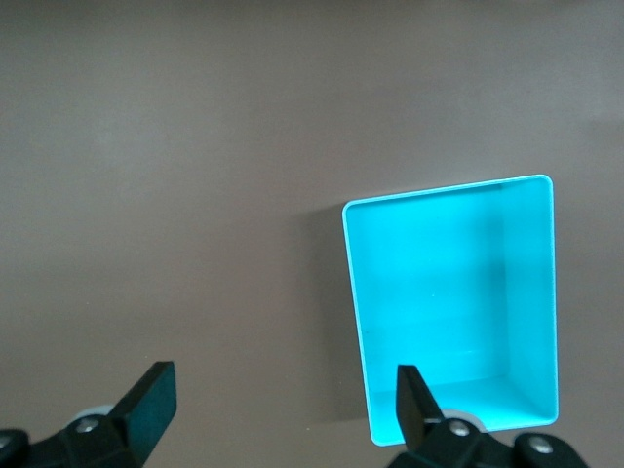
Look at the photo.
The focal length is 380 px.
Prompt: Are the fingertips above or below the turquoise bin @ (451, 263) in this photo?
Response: below

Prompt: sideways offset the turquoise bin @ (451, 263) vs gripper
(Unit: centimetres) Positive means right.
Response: 21.3

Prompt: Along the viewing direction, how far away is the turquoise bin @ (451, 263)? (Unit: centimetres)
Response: 54.3

